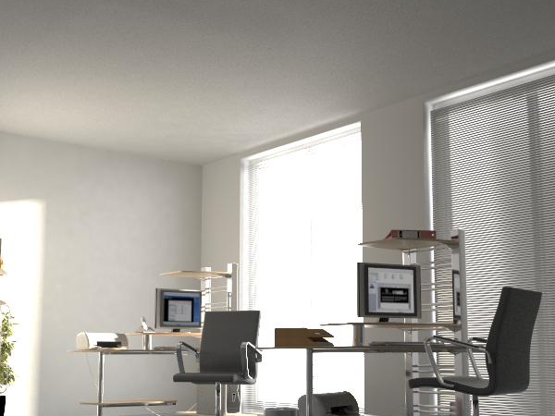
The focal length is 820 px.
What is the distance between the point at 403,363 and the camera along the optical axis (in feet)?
23.5

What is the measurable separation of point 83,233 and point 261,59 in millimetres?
3523

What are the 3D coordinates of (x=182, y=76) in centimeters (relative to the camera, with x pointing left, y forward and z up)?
(79, 694, 109)

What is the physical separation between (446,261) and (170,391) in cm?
467

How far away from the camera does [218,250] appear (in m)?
9.67

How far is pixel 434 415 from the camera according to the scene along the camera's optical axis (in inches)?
256

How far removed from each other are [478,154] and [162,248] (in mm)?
4212

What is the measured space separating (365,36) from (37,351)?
4857mm

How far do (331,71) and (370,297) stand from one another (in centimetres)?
213

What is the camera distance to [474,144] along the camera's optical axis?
6.91 m

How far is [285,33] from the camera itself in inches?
237

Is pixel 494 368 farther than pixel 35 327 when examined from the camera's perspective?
No

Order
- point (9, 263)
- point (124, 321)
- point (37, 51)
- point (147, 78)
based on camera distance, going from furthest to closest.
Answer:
point (124, 321) → point (9, 263) → point (147, 78) → point (37, 51)

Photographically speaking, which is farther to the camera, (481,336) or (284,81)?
(284,81)

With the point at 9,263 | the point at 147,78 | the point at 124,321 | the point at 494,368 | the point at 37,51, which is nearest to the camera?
the point at 494,368

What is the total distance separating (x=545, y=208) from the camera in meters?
6.28

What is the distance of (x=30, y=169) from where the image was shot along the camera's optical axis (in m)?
8.79

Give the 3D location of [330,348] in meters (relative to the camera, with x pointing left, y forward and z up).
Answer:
(-0.32, 4.96, -0.86)

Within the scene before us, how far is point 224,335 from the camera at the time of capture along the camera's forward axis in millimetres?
6687

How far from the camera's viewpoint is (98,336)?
23.9 feet

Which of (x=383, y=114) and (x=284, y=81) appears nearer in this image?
(x=284, y=81)

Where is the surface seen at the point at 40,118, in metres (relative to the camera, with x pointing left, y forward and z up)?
(2.32, 8.20, 0.87)

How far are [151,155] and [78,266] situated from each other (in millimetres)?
1583
